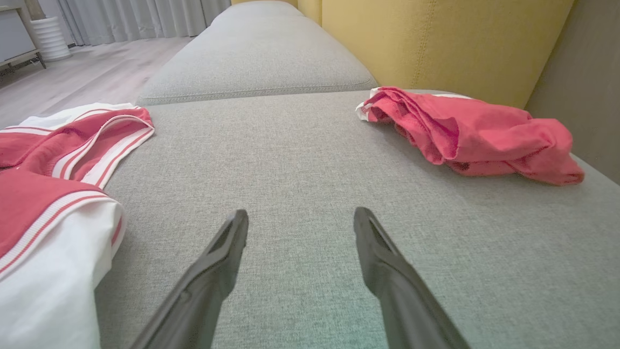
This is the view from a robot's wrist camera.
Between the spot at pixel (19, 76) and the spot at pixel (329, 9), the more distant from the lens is the spot at pixel (19, 76).
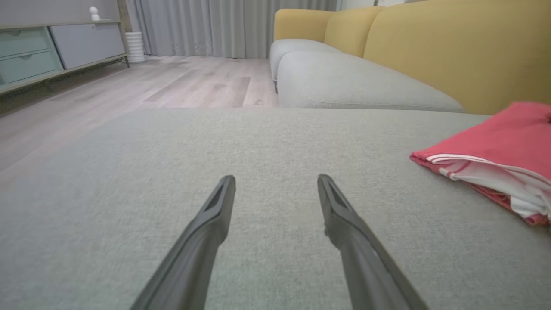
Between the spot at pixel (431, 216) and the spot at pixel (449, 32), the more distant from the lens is the spot at pixel (449, 32).
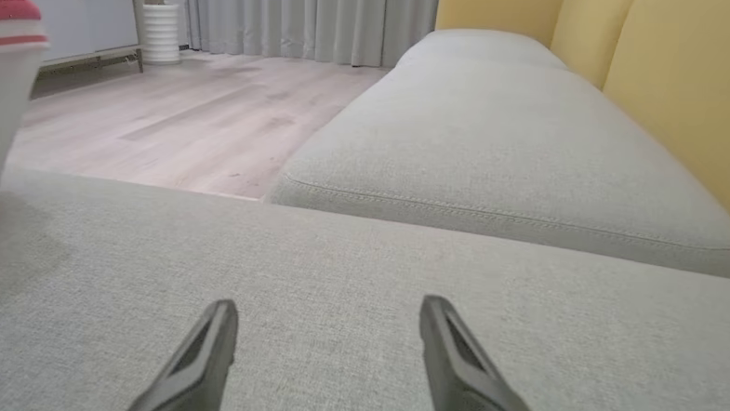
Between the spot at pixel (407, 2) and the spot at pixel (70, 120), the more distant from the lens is the spot at pixel (407, 2).
